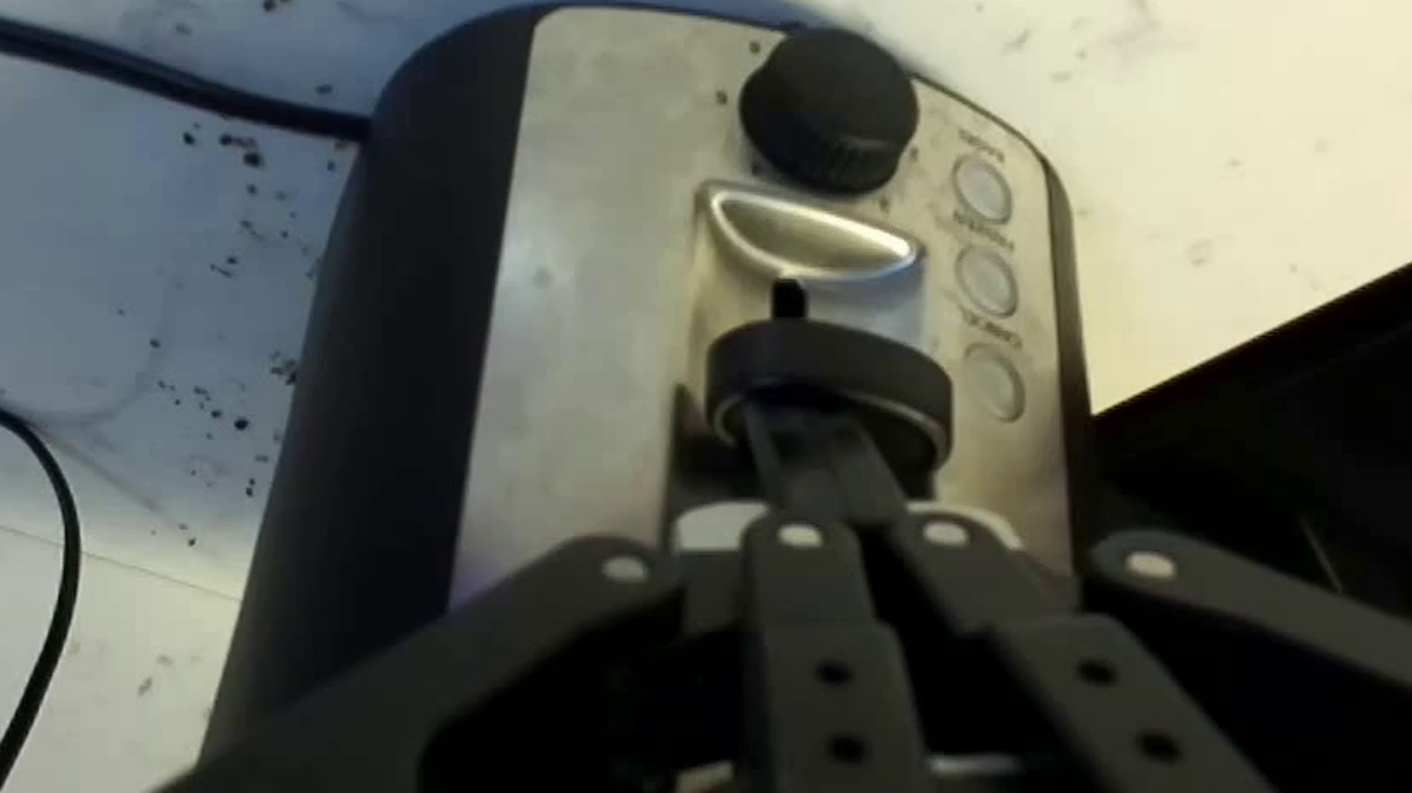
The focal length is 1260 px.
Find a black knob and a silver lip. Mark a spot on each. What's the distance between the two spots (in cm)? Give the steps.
Black knob: pixel (828, 95), depth ≈ 21.8 cm
Silver lip: pixel (799, 240), depth ≈ 21.6 cm
Offset in the image plane ≈ 2.6 cm
Depth offset = 21.8 − 21.6 = 0.2 cm
Distance = √(offset in the image plane² + depth offset²) = √(2.6² + 0.2²) = 2.6 cm
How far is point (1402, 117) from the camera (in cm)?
24.9
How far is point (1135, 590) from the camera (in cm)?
11.7
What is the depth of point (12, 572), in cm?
50.5
